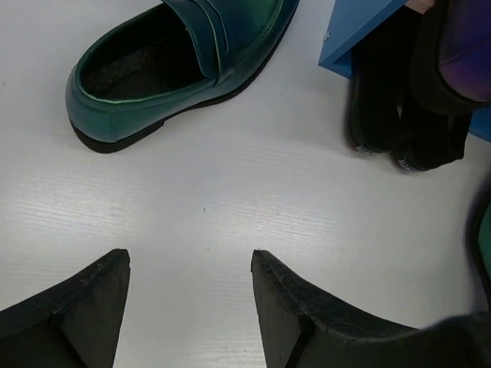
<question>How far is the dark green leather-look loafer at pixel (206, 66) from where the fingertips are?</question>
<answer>24.1 cm.</answer>
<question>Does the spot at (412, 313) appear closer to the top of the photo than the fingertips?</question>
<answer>No.</answer>
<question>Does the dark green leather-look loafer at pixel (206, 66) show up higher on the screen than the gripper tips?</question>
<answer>Yes.</answer>
